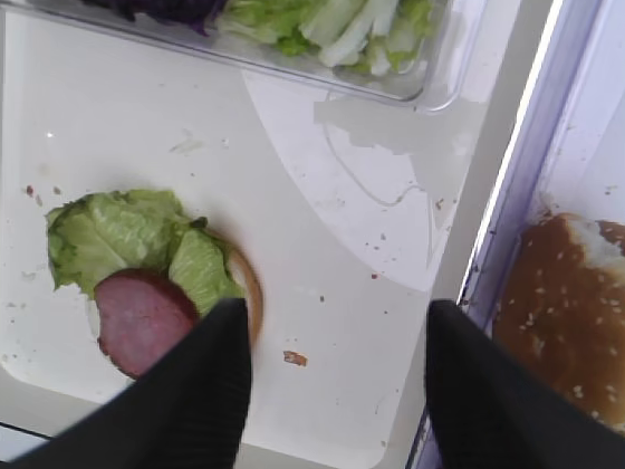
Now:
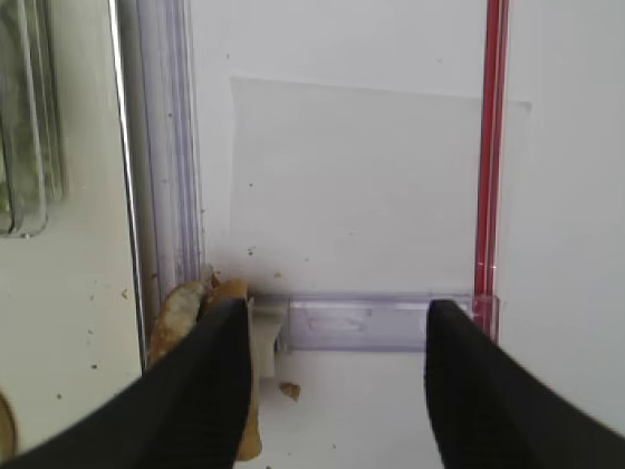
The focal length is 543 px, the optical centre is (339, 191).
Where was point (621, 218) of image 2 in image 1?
out of view
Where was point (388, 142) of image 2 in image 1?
out of view
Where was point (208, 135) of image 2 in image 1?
[616, 35]
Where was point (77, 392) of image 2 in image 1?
[342, 297]
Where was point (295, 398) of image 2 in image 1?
hidden
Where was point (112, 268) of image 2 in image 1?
[433, 170]
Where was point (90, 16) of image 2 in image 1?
out of view
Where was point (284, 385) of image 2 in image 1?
hidden
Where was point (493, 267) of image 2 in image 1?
out of view
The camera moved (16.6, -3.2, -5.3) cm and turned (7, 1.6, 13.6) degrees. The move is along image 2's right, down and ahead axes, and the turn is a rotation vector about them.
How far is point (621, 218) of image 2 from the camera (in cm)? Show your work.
In image 1: out of view, so can't triangulate
Depth ≈ 29.4 cm
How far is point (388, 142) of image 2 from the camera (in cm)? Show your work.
In image 1: out of view, so can't triangulate
Depth ≈ 29.2 cm
